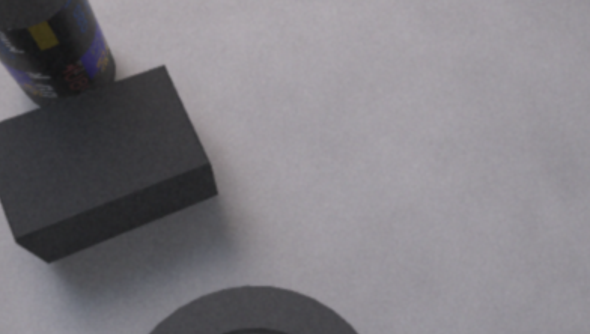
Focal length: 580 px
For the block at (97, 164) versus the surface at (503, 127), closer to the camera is the block at (97, 164).
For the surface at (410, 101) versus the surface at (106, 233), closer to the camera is the surface at (106, 233).
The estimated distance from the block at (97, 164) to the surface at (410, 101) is 159 mm.
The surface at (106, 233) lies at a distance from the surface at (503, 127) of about 206 mm.
